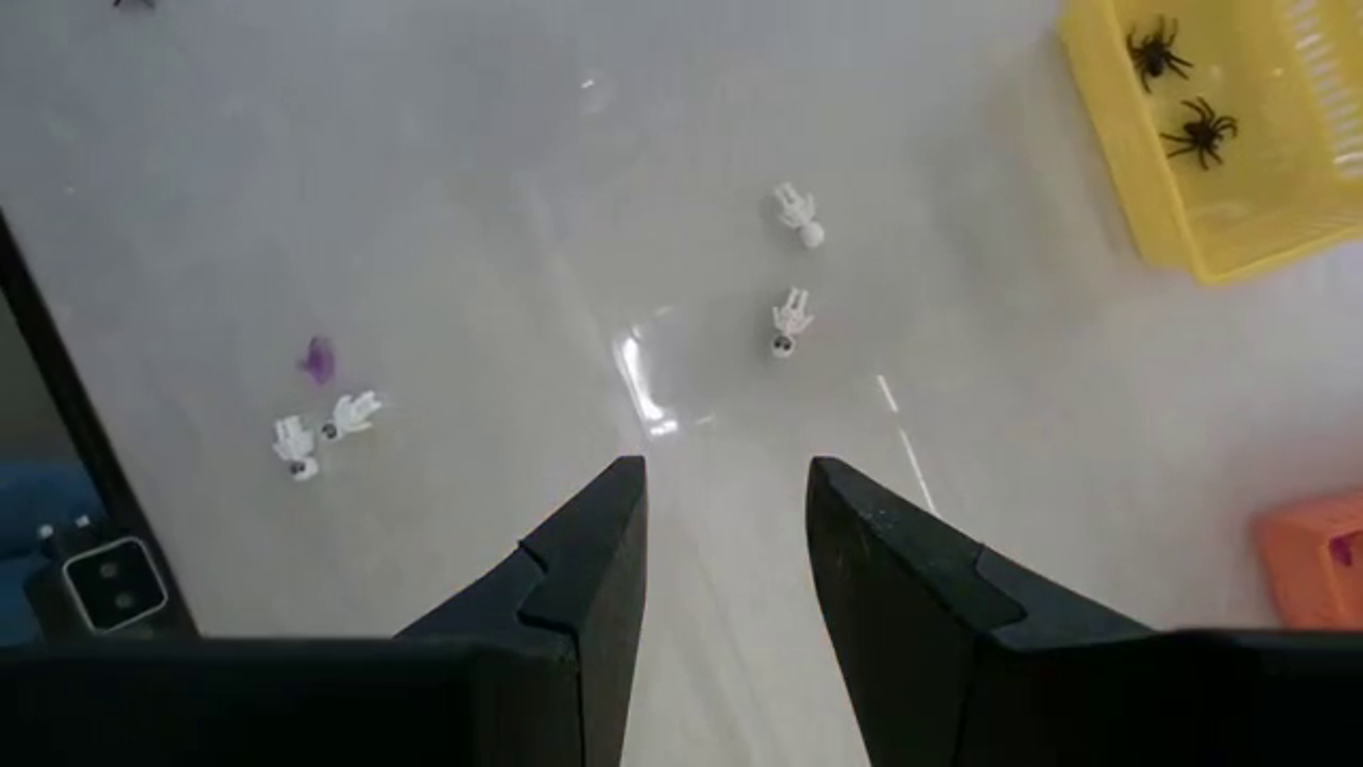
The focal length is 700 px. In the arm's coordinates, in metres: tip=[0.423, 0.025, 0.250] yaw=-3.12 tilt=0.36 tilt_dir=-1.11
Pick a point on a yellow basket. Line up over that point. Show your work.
Yellow basket: at (1214, 150)
Where the gripper would land: (777, 402)
Error right in the picture ≈ 0.203 m
Error up in the picture ≈ 0.121 m
Picture right, in the arm's axes = (cos(yaw), sin(yaw)) = (cos(-3.12), sin(-3.12)) = (-1.000, -0.022)
Picture up, in the arm's axes = (-sin(yaw), cos(yaw)) = (0.022, -1.000)
Move = error right * picture right + error up * picture up = 0.203 * (-1.000, -0.022) + 0.121 * (0.022, -1.000) = (-0.200, -0.125) m
Goal = tip + move = (0.423, 0.025) + (-0.200, -0.125) = (0.223, -0.100) m
Length of the move = sqrt((-0.200)^2 + (-0.125)^2) = 0.236 m
Lined up already (within 0.02 m)? 0.236 >= 0.02, so no
